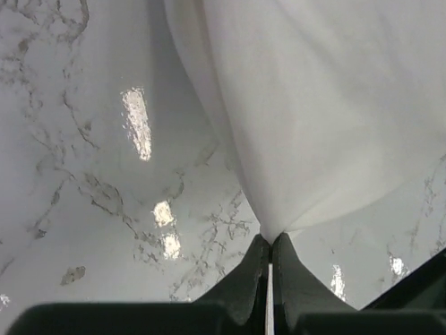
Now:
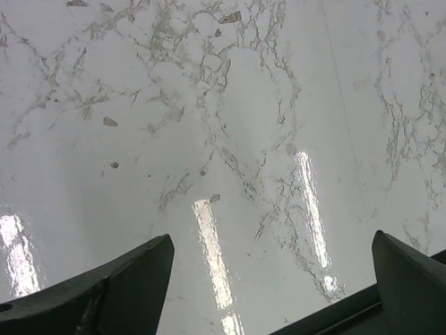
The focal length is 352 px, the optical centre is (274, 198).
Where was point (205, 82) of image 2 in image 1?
[22, 16]
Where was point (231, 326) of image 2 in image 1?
out of view
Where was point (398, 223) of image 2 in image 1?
[382, 243]
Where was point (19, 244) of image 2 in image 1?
out of view
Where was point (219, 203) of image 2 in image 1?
[85, 283]
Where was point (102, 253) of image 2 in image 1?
out of view
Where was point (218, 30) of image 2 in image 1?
out of view
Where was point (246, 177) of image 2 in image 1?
[142, 225]
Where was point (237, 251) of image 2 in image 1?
out of view
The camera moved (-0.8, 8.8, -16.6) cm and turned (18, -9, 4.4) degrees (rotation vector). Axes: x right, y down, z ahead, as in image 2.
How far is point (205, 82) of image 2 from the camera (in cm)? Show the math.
Same point in image 1: (22, 16)
Lens distortion: small
Without the rotation = (22, 16) rotated by (-18, 9, -4.4) degrees = (108, 164)
Parallax in x = 108 − 205 = -97 px
Pixels from centre = 108 − 274 = -166 px
Depth = (focal length × move right − pixels from centre × move ahead) ÷ parallax = (352 × (-0.8) − (-166) × (-16.6)) ÷ (-97) = (-281.6 − 2755.6) ÷ (-97) = -3037.2 ÷ (-97) = 31.3 cm
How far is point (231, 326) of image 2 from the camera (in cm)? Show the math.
Same point in image 1: out of view, so can't triangulate
Depth by eye ≈ 31.7 cm
